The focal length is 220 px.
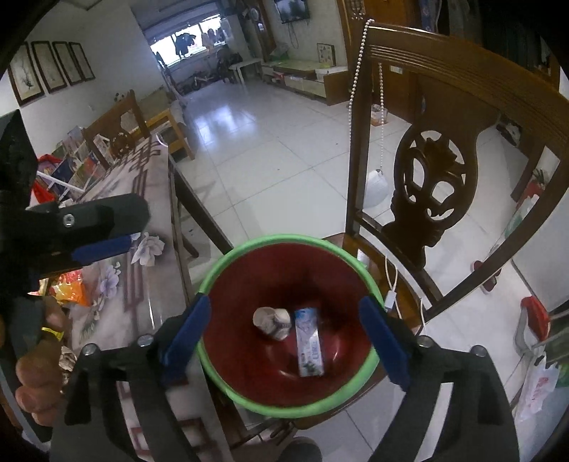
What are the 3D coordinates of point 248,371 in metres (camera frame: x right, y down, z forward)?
(-0.059, 0.213, 0.303)

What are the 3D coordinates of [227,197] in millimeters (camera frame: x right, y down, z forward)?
(-401, -294, 1462)

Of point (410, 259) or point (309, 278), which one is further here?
point (410, 259)

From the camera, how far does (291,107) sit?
218.3 cm

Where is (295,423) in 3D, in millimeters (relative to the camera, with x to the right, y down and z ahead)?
(23, 396, 348)

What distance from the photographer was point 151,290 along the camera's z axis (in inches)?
8.83

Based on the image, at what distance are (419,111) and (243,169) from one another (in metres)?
1.733

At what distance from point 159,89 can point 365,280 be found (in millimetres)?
3643

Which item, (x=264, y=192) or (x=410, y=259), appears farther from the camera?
(x=264, y=192)

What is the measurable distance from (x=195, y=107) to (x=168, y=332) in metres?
4.299

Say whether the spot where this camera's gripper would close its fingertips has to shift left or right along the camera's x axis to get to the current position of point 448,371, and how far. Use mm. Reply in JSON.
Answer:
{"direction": "right", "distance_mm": 57}

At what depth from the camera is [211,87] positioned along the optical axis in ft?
13.611

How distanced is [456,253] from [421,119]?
934mm

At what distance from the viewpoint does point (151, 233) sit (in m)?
0.289

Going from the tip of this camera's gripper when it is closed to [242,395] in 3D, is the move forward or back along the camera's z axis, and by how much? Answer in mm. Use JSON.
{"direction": "forward", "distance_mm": 73}

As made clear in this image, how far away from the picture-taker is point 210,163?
180.7cm

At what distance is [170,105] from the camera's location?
2406mm

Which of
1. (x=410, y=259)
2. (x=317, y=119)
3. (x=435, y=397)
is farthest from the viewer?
(x=317, y=119)

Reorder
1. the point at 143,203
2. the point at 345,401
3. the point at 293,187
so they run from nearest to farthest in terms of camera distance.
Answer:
the point at 143,203
the point at 345,401
the point at 293,187

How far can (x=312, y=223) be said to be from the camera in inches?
46.33

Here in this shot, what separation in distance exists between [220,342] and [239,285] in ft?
0.322

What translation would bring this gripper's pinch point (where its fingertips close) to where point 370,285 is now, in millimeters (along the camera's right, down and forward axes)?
(103, 21, 121)

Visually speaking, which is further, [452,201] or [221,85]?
[221,85]

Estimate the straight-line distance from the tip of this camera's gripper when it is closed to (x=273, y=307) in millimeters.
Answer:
314

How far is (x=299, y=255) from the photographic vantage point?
33.4 cm

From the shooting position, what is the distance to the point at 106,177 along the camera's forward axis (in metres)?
0.522

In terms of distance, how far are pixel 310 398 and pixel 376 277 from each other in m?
0.388
